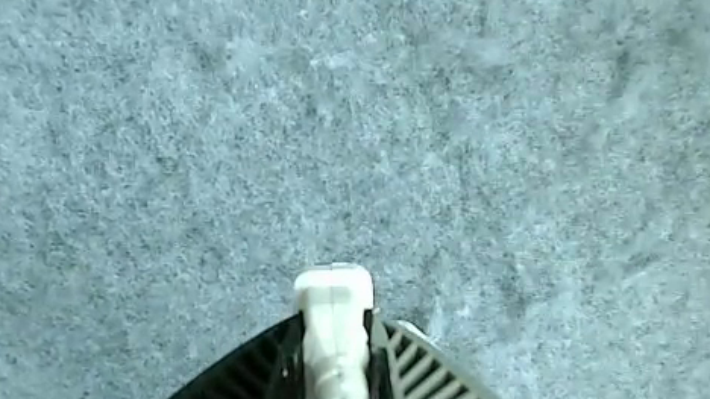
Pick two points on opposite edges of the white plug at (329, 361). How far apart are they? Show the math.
True size: about 1.2 cm
Edge pixels: (306, 364), (369, 357)
Size in pixels = sqrt((369 - 306)^2 + (364 - 357)^2) = 63 px
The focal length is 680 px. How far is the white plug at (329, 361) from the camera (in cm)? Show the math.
Depth = focal length * true size / size in pixels = 680 * 1.2 / 63 = 13.0 cm
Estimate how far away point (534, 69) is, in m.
0.177
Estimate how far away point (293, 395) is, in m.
0.124
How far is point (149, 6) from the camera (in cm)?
16.3
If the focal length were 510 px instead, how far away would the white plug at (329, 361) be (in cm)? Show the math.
Depth = focal length * true size / size in pixels = 510 * 1.2 / 63 = 9.7 cm
